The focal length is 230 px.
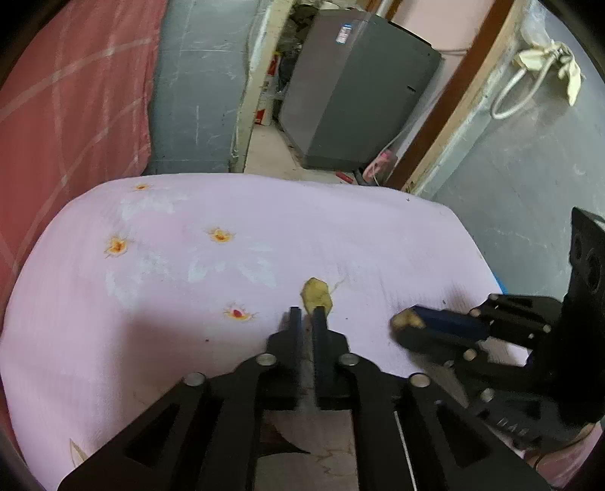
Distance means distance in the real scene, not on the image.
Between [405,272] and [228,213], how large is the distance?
13.2 cm

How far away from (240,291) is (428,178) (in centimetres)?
95.8

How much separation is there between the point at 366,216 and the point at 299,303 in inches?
3.99

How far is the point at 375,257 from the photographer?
0.16 metres

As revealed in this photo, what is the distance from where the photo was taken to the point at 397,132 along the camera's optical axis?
3.382ft

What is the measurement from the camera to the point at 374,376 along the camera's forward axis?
70mm

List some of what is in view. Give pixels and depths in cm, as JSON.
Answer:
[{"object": "pink flowered sheet", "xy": [189, 340], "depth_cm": 8.8}, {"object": "flat yellow scrap", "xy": [315, 293], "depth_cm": 13.3}, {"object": "brown scrap", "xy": [406, 321], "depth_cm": 12.9}, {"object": "grey appliance", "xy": [355, 94], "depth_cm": 80.8}]

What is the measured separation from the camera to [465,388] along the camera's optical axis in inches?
3.27

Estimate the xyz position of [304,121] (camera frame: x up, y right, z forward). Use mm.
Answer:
(655, 4, 1007)

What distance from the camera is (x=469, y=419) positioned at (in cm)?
4.3

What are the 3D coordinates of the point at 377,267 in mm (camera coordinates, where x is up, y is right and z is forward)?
(-8, 51, 157)

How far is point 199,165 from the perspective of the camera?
540mm

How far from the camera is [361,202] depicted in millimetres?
200

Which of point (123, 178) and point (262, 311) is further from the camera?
point (123, 178)

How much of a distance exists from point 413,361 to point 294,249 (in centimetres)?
10.4

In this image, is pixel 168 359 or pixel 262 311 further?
pixel 262 311

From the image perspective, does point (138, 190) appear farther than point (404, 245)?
No

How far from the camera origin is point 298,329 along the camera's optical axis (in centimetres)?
10.3
